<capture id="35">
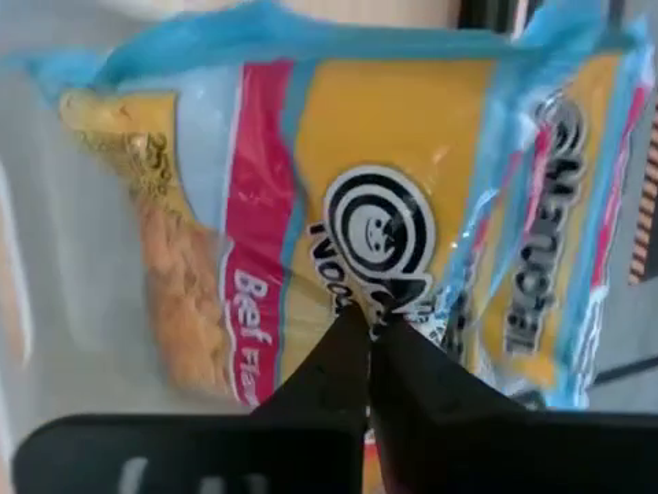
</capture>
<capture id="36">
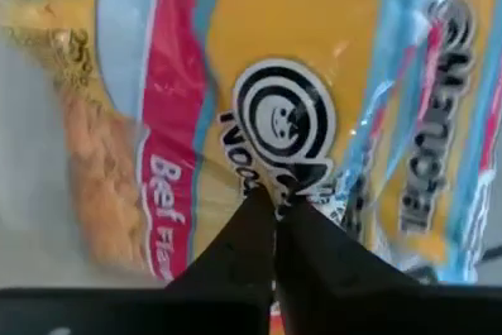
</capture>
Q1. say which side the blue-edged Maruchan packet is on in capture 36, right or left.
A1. right

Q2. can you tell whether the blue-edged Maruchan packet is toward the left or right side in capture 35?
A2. right

